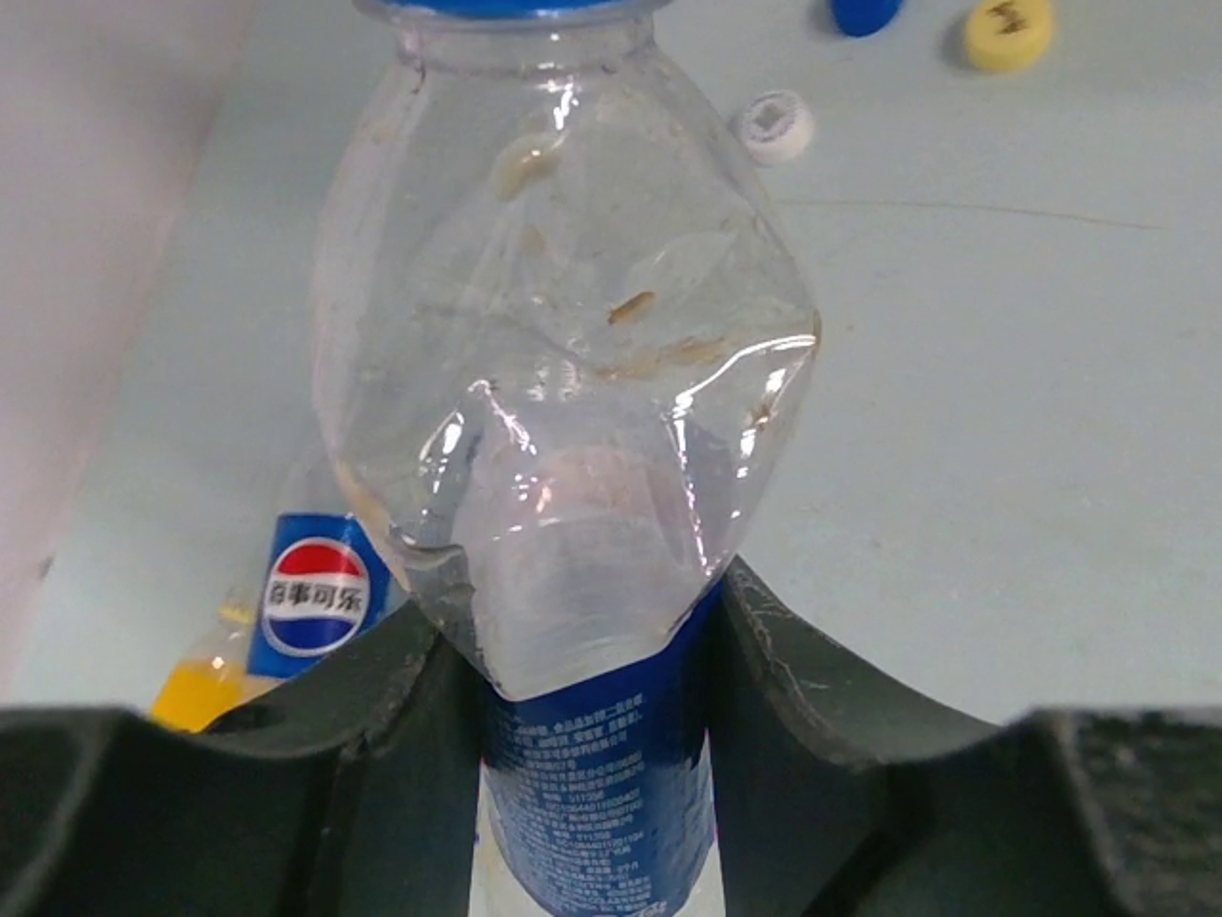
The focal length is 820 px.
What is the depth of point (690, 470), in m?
0.102
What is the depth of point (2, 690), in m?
0.575
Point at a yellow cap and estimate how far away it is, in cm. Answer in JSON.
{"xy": [1007, 39], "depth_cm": 31.1}
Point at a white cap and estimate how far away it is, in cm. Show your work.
Pixel: (776, 119)
Opposite edges: (745, 147), (806, 108)
Size in the image = sqrt((806 - 745)^2 + (147 - 108)^2) = 72 px
Real size: about 3.0 cm
Depth = focal length * real size / size in the image = 820 * 3.0 / 72 = 34.2 cm
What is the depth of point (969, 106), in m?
0.324
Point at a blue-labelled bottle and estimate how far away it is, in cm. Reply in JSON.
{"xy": [568, 319], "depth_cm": 9.4}
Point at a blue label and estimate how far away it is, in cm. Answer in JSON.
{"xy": [327, 581], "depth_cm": 37.5}
